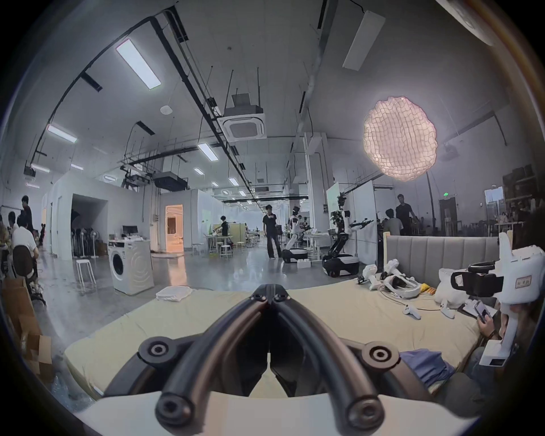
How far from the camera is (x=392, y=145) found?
1.165 metres

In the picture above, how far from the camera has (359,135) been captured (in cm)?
619.2

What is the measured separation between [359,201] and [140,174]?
8.390 meters

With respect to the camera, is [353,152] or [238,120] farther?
[353,152]

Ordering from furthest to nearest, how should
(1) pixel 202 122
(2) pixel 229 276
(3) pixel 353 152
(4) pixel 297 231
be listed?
(3) pixel 353 152 > (1) pixel 202 122 > (4) pixel 297 231 > (2) pixel 229 276

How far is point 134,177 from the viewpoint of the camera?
203.11 inches

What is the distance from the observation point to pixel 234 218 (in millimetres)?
7428

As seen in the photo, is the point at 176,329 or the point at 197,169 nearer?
the point at 176,329

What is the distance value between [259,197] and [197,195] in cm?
303.3

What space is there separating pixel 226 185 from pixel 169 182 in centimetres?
282.5

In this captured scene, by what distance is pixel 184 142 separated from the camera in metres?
5.814

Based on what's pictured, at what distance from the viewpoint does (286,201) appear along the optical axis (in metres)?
7.721

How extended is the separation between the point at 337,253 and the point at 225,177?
6661 mm

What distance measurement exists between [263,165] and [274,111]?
3540mm

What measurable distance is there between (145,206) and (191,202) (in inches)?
90.82

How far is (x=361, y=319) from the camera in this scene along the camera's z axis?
0.632 m

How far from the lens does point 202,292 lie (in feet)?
3.677

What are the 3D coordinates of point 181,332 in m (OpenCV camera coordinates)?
(-0.440, 0.548, 0.562)

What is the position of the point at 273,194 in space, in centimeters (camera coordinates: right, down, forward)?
(1.2, -121.2, 818.0)

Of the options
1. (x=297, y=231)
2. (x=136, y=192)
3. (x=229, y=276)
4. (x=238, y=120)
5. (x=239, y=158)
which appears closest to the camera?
(x=238, y=120)

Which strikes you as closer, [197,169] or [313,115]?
[313,115]

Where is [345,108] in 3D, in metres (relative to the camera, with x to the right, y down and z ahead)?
(2.644, -4.017, 4.582)

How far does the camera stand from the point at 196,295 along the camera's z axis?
104.7cm
